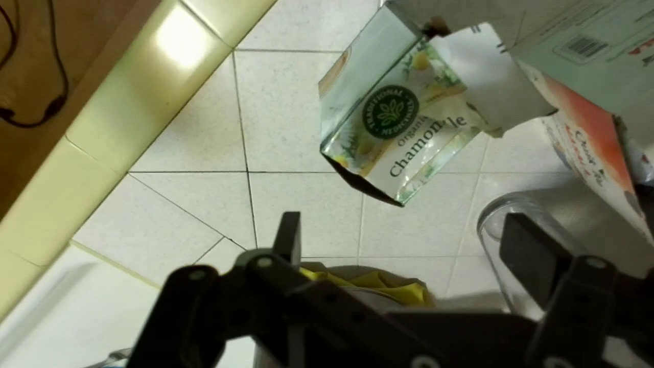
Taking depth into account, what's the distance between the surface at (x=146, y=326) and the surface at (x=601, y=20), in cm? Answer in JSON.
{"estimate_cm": 30.3}
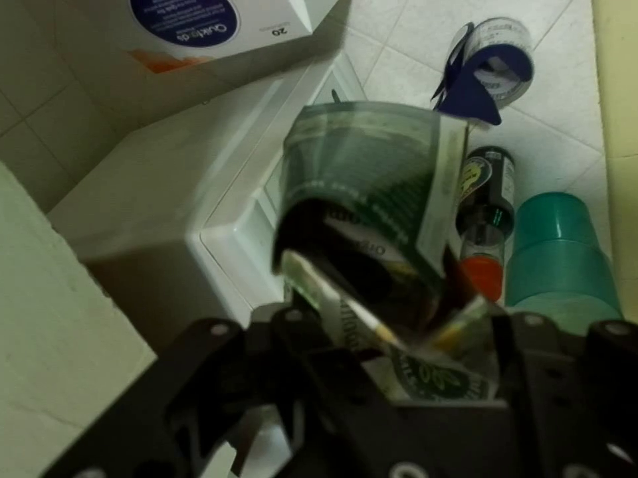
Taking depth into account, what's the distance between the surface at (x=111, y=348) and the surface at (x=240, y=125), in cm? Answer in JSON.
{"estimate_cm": 24.0}
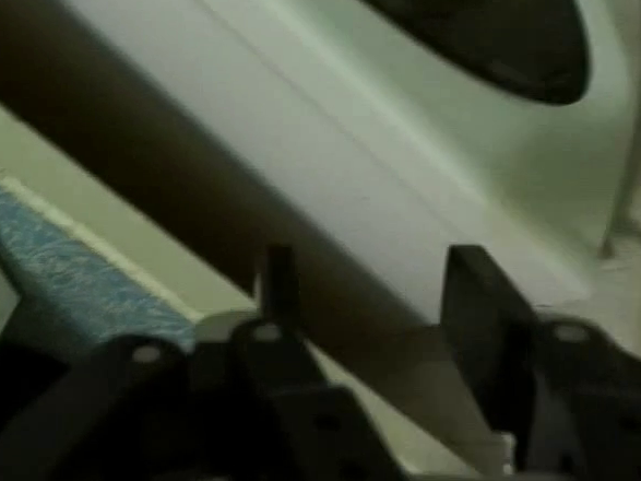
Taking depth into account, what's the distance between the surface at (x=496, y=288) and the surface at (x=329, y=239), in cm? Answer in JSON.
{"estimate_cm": 27.1}
